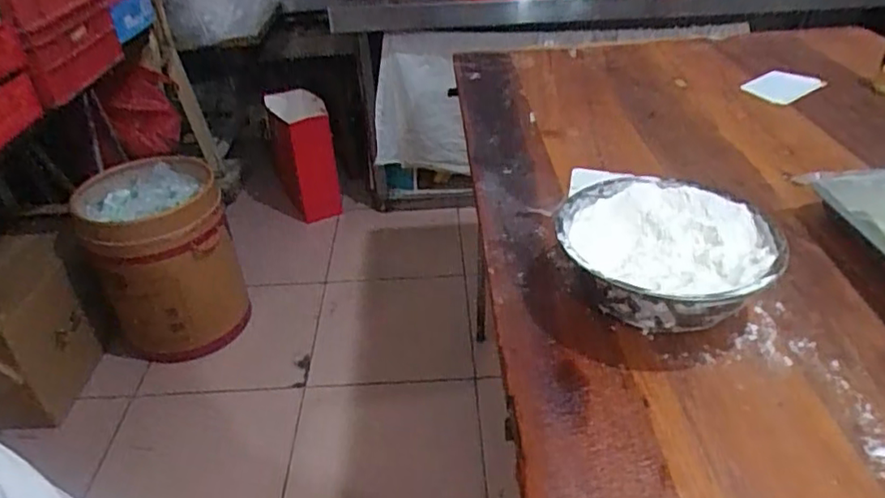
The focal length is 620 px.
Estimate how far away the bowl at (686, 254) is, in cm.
67.4
